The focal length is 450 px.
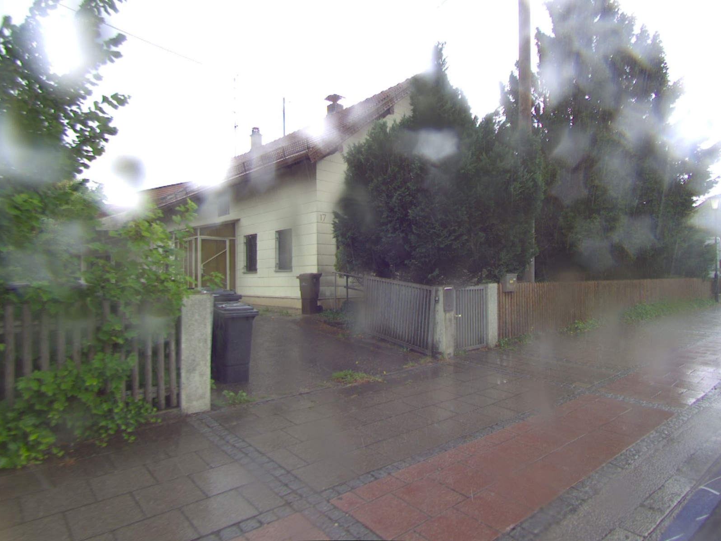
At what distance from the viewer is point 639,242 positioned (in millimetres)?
12567

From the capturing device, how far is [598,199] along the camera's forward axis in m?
12.6

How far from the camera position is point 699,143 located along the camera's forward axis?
13.0 meters

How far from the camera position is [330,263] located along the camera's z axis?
457 inches

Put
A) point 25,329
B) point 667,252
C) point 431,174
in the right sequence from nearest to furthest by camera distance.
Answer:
point 25,329 < point 431,174 < point 667,252

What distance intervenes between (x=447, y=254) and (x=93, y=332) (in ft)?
18.4

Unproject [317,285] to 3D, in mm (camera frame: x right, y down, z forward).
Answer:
(-1024, 343, 10522)

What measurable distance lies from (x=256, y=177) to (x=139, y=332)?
10352 mm

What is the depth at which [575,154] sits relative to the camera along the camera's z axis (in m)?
14.8

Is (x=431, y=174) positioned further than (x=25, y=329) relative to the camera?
Yes

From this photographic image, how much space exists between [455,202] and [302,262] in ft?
18.0

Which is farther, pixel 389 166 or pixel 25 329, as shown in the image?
pixel 389 166

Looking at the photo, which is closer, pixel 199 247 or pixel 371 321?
pixel 371 321

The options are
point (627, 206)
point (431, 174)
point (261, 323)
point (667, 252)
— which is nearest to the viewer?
point (431, 174)

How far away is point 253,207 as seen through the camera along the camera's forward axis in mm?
13815

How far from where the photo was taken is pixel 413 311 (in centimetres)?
726

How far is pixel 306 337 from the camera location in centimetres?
802

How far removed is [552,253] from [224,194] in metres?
12.2

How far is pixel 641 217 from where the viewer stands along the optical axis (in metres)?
14.8

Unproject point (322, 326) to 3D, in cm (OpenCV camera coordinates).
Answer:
(-76, 107, 900)

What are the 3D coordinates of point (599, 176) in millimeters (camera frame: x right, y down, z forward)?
(6700, -2538, 12628)

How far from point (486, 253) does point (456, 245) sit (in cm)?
74

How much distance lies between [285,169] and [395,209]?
562 cm
